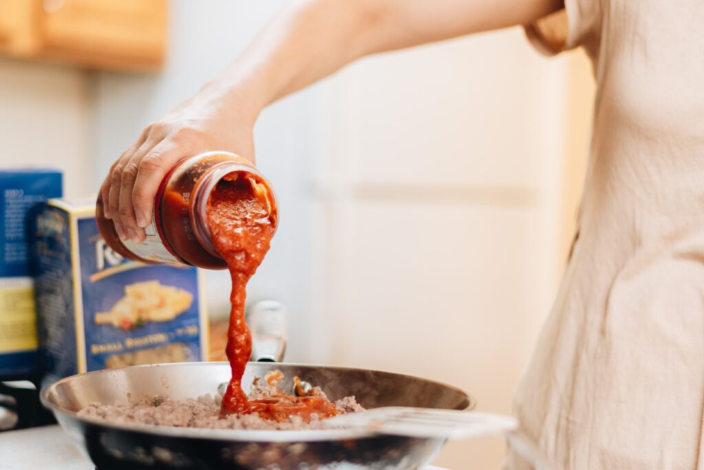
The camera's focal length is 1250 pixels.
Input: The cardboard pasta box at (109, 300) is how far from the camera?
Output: 123.6 centimetres
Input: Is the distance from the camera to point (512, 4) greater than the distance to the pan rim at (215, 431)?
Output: Yep
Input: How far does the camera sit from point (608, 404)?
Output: 116.6 centimetres
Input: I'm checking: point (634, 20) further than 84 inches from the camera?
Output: Nope
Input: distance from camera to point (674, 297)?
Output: 114.6 centimetres
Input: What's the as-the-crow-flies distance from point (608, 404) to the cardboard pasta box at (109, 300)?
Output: 49.2 centimetres
